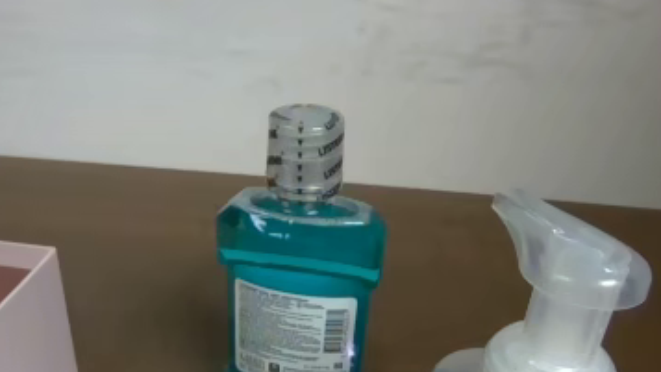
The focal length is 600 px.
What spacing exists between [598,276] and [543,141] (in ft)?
1.53

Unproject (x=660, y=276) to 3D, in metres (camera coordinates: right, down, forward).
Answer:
(0.271, 0.076, 0.504)

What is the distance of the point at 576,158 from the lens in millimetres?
614

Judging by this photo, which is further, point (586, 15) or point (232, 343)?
point (586, 15)

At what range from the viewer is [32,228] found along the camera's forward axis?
1.646ft

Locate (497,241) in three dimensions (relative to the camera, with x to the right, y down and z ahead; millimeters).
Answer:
(147, 50, 541)

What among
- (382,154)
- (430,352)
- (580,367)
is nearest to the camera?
(580,367)

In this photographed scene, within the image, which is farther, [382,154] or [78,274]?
[382,154]

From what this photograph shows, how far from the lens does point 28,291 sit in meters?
0.27

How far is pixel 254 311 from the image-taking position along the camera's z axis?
27.8 cm

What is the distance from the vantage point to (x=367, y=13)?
567 millimetres

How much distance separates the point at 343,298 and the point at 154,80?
0.41 meters

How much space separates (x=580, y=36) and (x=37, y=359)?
1.686 feet

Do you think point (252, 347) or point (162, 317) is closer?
point (252, 347)

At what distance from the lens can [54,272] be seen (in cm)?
29.3

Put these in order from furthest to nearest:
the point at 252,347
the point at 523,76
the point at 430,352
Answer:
the point at 523,76, the point at 430,352, the point at 252,347

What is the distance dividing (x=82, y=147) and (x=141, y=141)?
0.07 meters

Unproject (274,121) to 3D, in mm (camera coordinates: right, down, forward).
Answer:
(-23, -26, 244)

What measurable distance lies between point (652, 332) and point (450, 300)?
142mm

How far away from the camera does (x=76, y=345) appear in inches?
14.51

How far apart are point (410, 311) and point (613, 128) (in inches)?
12.17

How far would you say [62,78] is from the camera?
603 millimetres

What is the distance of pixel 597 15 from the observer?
55.7cm
